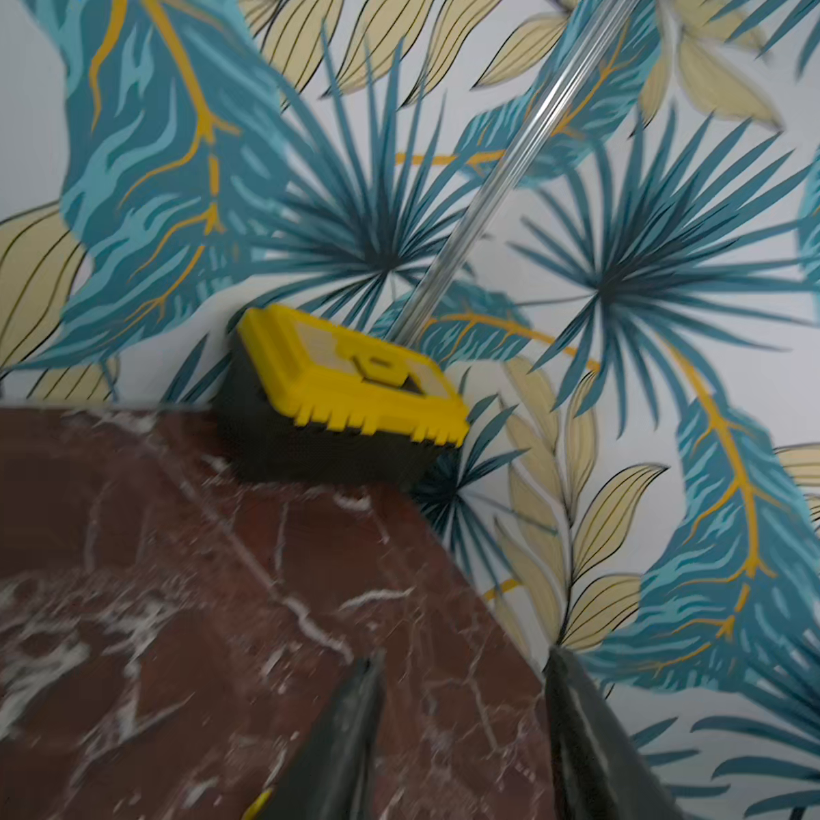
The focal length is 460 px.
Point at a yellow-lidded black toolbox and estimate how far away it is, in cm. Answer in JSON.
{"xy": [337, 408], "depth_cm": 56.6}
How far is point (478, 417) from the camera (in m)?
0.83
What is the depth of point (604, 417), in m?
0.71
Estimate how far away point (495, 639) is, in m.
0.69
